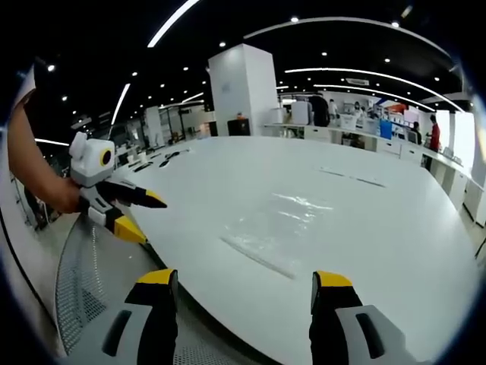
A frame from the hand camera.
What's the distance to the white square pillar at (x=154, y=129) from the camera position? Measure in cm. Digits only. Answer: 507.3
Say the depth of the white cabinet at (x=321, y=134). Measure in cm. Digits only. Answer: 210.9
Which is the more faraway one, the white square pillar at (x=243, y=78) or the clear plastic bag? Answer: white square pillar
